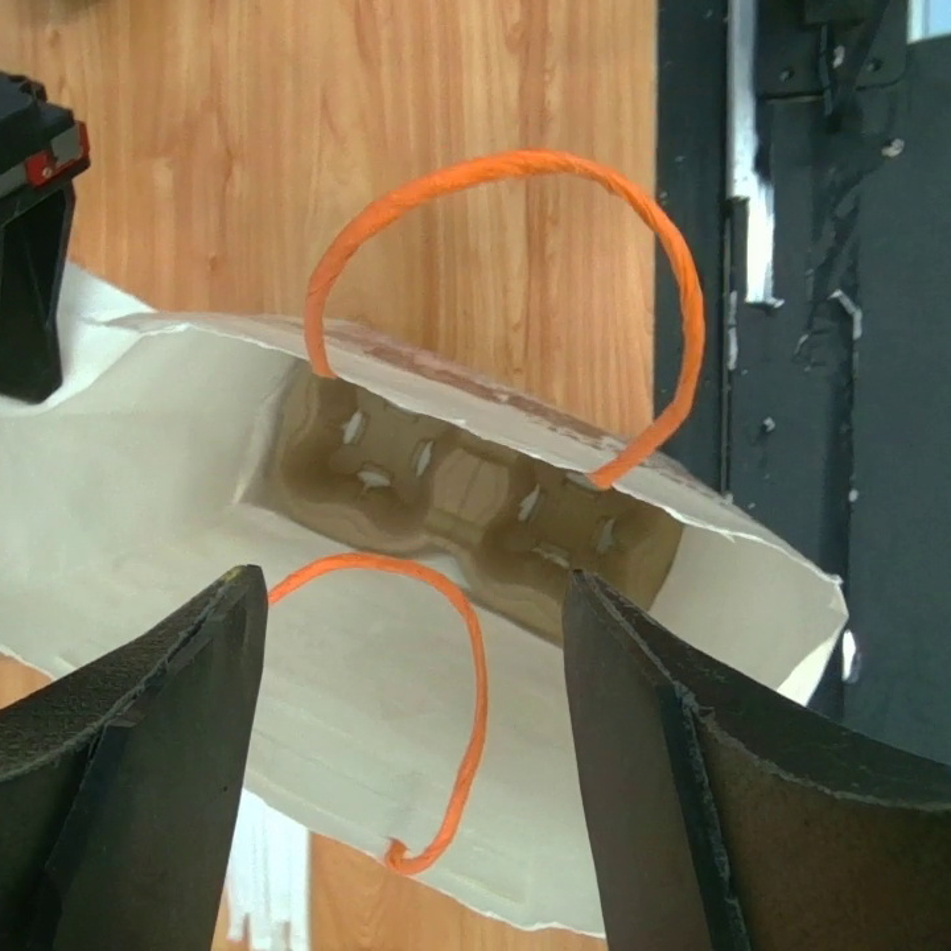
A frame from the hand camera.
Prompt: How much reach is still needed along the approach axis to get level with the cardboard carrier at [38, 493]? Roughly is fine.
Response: 0.09 m.

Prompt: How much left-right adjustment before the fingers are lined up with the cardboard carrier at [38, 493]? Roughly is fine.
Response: 0.12 m left.

